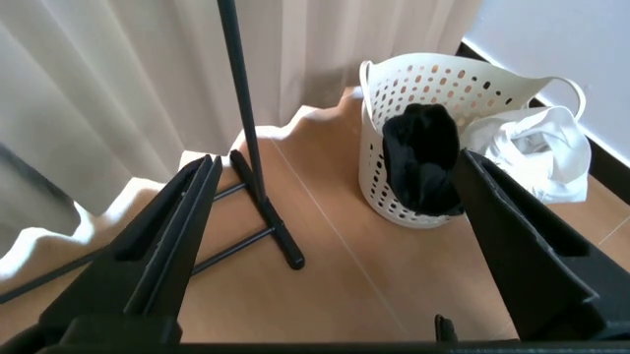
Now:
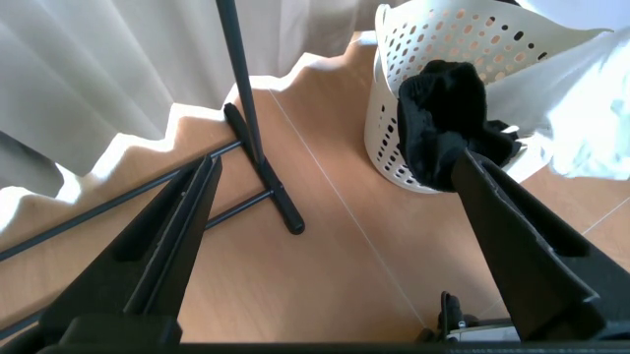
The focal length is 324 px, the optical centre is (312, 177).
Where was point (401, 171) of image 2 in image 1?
[393, 206]
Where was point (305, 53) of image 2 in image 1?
[303, 106]
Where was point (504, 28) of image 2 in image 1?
[474, 79]
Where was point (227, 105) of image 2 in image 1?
[233, 152]
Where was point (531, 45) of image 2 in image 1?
[498, 93]
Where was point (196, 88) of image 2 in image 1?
[205, 135]
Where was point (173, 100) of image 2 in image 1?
[184, 148]
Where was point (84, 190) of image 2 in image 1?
[97, 230]
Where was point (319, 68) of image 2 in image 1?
[315, 119]
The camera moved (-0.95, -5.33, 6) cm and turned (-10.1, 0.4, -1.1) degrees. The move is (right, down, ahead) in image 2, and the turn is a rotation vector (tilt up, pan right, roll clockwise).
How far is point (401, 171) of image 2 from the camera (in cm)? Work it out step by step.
In image 1: (393, 206)
Lens distortion: small
Corrected for the turn = (393, 206) rotated by (10.1, -0.4, 1.1) degrees = (391, 150)
Shift in y = 150 - 171 = -21 px
Pixels from centre = 150 - 177 = -27 px
Depth = (focal length × move down - pixels from centre × move ahead) / shift = (324 × (-5.33) - (-27) × 6) / (-21) = (-1726.92 - (-162)) / (-21) = -1564.92 / (-21) = 74.5 cm
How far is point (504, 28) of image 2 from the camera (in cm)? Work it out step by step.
In image 1: (474, 79)
Lens distortion: small
Corrected for the turn = (474, 79) rotated by (10.1, -0.4, 1.1) degrees = (485, 16)
Shift in x = 485 - 504 = -19 px
Pixels from centre = 485 - 312 = 173 px
Depth = (focal length × move right - pixels from centre × move ahead) / shift = (324 × (-0.95) - 173 × 6) / (-19) = (-307.8 - 1038) / (-19) = -1345.8 / (-19) = 70.8 cm
